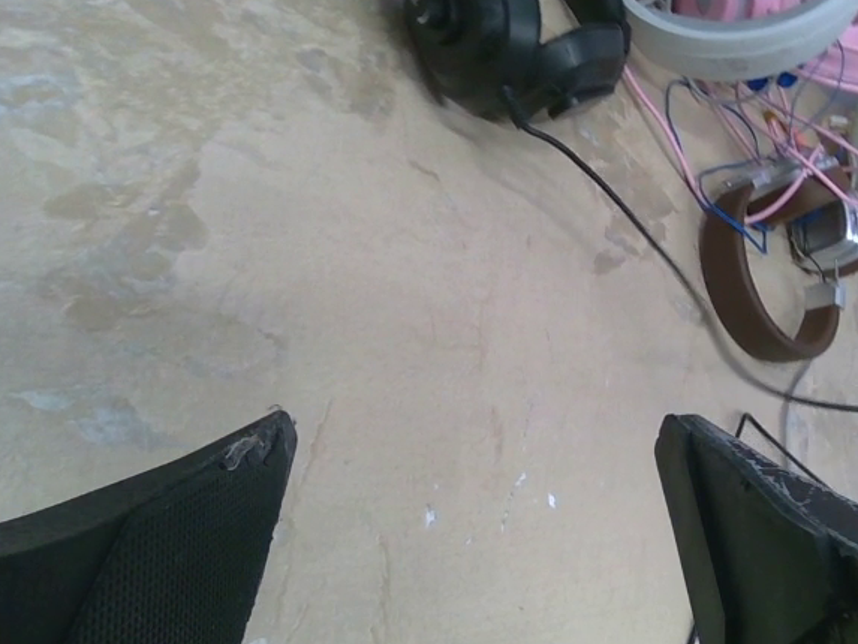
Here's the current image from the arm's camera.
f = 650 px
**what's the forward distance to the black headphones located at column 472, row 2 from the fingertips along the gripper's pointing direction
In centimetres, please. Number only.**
22.1

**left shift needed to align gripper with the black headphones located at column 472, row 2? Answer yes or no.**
yes

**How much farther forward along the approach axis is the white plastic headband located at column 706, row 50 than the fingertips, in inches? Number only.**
13.0

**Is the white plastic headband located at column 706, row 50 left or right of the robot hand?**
right

